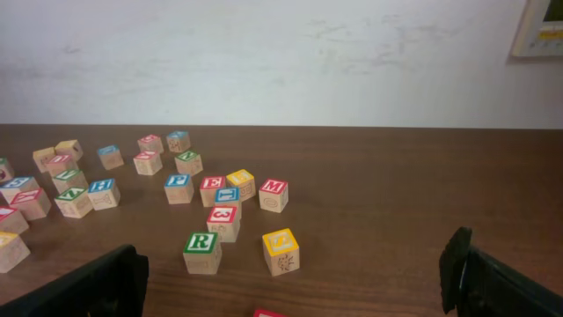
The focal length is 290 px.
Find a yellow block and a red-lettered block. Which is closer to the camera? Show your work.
Yellow block: pixel (280, 242), depth ≈ 29.2 cm
Red-lettered block: pixel (30, 202), depth ≈ 38.0 cm
Comparison: 29.2 < 38.0
Answer: yellow block
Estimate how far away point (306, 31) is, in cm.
53.6
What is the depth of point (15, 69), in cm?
65.8
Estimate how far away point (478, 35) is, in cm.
50.1
